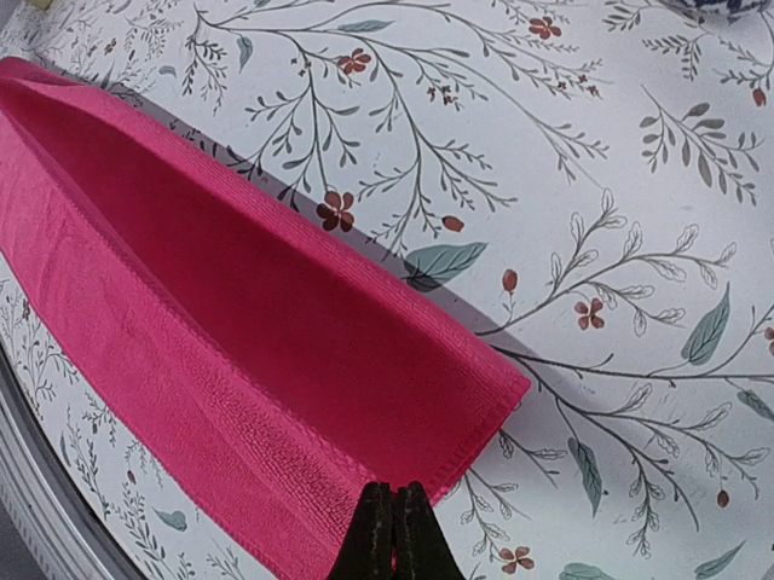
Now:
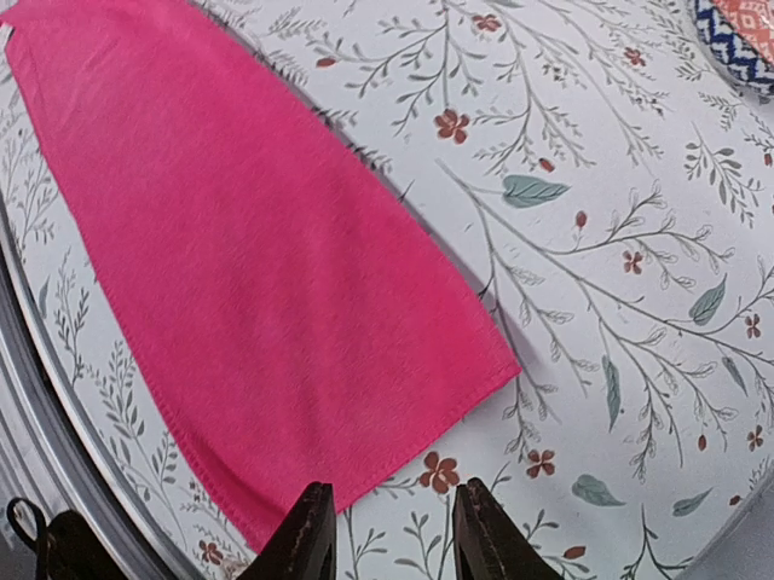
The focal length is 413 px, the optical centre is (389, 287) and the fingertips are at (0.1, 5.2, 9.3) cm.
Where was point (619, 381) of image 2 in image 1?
[596, 461]
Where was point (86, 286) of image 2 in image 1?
[89, 438]
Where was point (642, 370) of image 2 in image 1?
[626, 442]
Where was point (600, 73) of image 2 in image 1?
[502, 69]
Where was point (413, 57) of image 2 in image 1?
[283, 140]
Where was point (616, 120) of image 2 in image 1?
[534, 126]
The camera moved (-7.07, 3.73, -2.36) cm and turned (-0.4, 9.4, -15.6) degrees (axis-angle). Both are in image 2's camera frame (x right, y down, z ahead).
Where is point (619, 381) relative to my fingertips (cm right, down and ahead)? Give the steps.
In image 1: (596, 461)
Lens distortion: too large to triangulate
Depth ≈ 16.6 cm
Right of the camera ≈ 10.6 cm
Down from the camera ≈ 4.3 cm
From the fingertips = (right, down, depth) − fingertips = (10.6, 4.3, 16.6) − (0.1, 5.2, 9.3) = (10.5, -0.9, 7.3) cm
Would the fingertips close on that exact spot? no
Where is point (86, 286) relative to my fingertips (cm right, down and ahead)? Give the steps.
In image 1: (89, 438)
Lens distortion: too large to triangulate
Depth ≈ 19.8 cm
Right of the camera ≈ -17.8 cm
Down from the camera ≈ 0.0 cm
From the fingertips = (right, down, depth) − fingertips = (-17.8, 0.0, 19.8) − (0.1, 5.2, 9.3) = (-17.9, -5.2, 10.5) cm
Would the fingertips close on that exact spot? no
